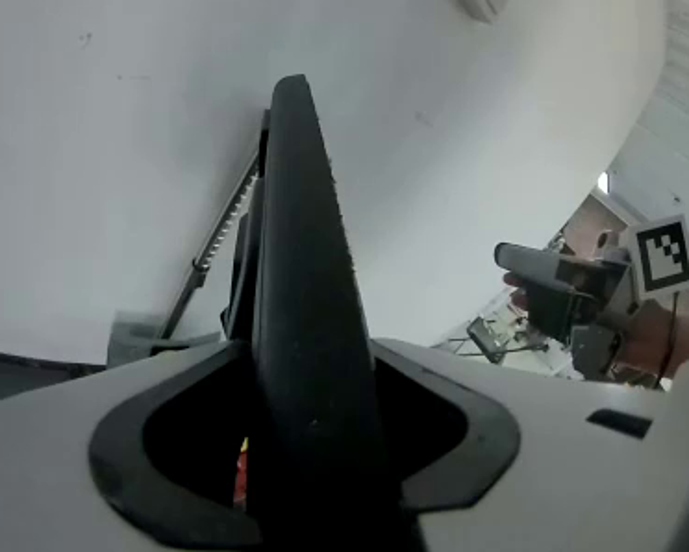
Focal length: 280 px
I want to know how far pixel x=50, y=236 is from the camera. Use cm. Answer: 34.4
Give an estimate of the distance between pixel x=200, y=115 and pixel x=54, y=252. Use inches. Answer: 15.9
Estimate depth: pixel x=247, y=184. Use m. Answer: 0.433
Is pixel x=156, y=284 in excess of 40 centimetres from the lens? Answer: Yes
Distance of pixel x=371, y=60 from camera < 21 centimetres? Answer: No
